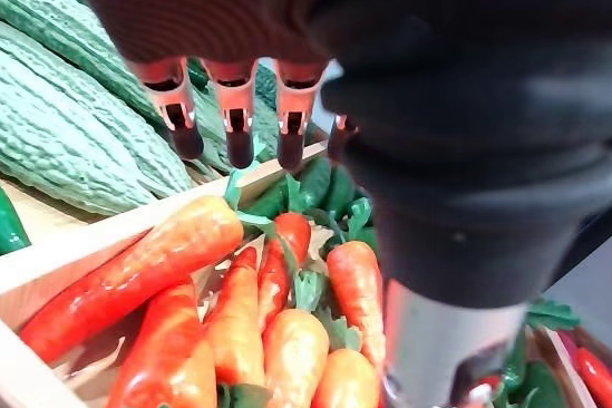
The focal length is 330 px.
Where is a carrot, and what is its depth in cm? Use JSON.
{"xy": [203, 232], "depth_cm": 20.5}
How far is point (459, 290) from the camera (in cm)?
6.6
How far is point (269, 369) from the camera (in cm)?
21.4
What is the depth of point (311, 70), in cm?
12.1
